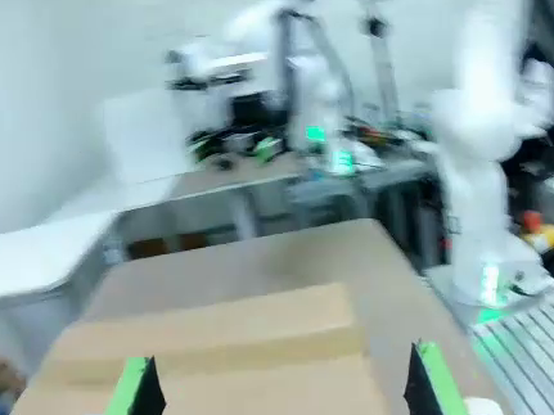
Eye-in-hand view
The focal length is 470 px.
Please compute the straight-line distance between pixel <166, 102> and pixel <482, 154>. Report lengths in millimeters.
1624 millimeters.
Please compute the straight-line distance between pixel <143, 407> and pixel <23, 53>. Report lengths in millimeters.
2656 millimeters.
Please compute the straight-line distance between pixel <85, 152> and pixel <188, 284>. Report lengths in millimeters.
2306 millimeters.
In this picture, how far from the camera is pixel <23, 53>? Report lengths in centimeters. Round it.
221 centimeters.
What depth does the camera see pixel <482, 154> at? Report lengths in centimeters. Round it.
72 centimeters.
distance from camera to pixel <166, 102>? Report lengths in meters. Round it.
2.06 meters.
